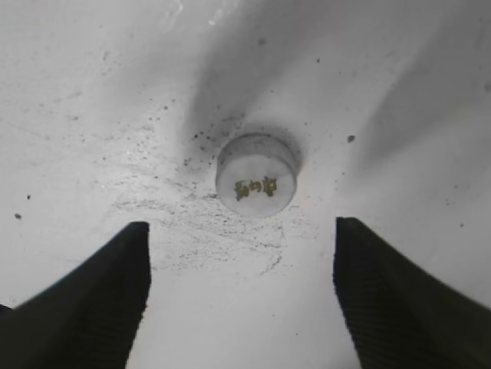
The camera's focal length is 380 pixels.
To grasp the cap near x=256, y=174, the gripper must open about 2.7 cm.
